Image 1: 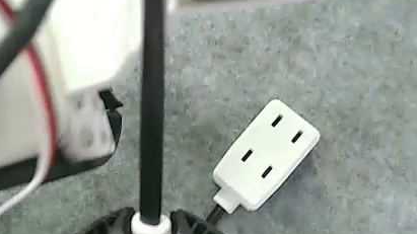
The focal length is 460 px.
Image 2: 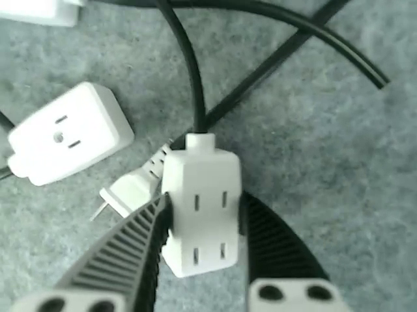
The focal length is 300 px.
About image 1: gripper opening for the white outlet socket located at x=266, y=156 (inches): 1.2
